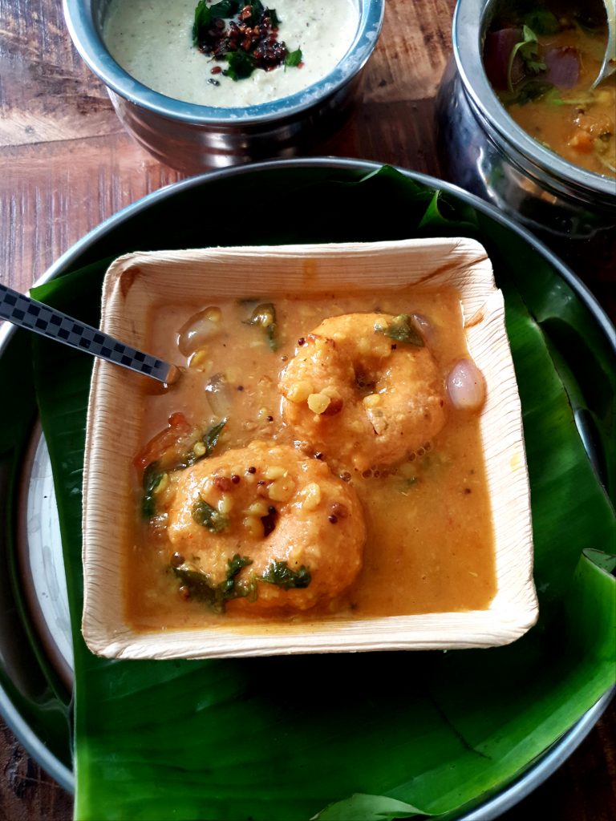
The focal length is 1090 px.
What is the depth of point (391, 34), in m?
0.520
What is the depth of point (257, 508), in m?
0.363
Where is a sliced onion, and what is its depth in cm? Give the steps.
Location: (466, 386)
Edges: (462, 360), (470, 410)
Apparent size = √((470 − 462)² + (410 − 360)²) = 51 px
Actual size ≈ 1.8 cm
Distance = focal length × actual size ÷ apparent size = 1090 × 1.8 ÷ 51 = 38.5 cm
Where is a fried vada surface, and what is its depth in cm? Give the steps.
Location: (268, 526)
Edges: (171, 495), (362, 557)
Apparent size = √((362 − 171)² + (557 − 495)²) = 201 px
Actual size ≈ 6.7 cm
Distance = focal length × actual size ÷ apparent size = 1090 × 6.7 ÷ 201 = 36.3 cm
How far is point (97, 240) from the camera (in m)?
0.431
